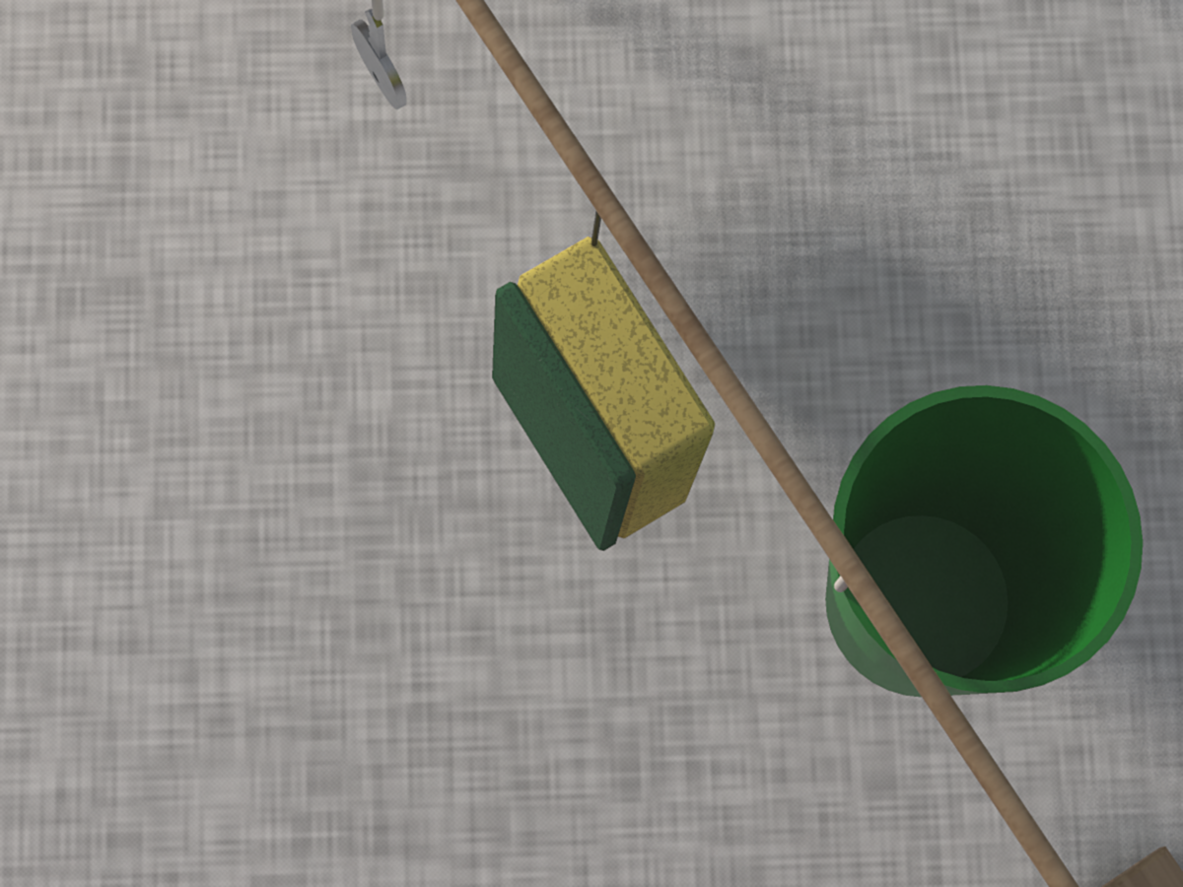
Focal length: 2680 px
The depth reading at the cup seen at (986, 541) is 75.8 cm.
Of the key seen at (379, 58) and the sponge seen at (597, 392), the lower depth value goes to the sponge.
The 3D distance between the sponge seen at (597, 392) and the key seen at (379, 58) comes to 17.6 cm.
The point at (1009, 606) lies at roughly 75.5 cm from the camera.
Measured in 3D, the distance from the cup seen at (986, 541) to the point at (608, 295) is 14.2 cm.
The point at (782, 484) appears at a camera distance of 64.1 cm.
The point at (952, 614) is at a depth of 75.5 cm.
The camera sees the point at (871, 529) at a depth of 75.8 cm.
